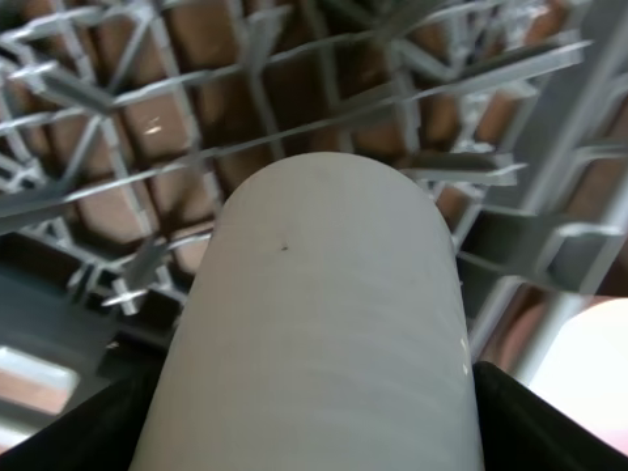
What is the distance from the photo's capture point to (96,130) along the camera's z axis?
205 mm

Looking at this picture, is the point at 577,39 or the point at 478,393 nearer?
the point at 478,393

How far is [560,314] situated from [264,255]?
0.149 metres

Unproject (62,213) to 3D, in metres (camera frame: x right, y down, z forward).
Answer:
(-0.121, -0.010, 0.202)

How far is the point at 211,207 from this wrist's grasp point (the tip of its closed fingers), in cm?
15.7

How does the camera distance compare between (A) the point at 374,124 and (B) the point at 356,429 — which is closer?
(B) the point at 356,429

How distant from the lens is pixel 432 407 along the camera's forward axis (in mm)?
70

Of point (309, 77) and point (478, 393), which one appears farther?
point (309, 77)

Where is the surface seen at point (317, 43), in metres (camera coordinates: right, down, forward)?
(0.002, -0.097, 0.215)

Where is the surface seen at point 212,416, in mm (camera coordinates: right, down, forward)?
(-16, 28, 66)

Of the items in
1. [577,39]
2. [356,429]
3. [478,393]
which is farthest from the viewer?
[577,39]

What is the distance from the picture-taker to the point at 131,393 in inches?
3.15

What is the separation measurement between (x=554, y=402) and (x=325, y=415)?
0.233 meters

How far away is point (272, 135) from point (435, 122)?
0.097m

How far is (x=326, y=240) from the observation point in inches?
3.40

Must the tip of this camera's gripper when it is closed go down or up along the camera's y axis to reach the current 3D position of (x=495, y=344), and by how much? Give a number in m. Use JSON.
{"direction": "down", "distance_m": 0.041}

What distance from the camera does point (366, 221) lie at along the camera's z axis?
0.091 meters

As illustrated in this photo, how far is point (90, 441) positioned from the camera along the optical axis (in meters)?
0.065

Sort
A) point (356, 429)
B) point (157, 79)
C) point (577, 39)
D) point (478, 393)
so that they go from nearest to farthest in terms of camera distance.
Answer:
1. point (356, 429)
2. point (478, 393)
3. point (157, 79)
4. point (577, 39)

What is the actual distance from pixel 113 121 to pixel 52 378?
0.396ft

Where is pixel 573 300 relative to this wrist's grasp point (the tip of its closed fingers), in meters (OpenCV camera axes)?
(0.110, -0.007, 0.082)

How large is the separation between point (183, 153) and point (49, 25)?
0.080 metres

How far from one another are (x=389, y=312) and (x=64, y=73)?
0.439 ft

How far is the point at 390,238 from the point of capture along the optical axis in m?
0.091

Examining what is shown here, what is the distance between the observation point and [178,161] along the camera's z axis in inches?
8.78

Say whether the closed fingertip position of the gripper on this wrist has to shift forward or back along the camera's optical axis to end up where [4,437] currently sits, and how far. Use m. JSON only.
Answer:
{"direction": "forward", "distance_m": 0.036}

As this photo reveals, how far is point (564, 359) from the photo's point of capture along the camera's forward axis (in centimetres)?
24.3
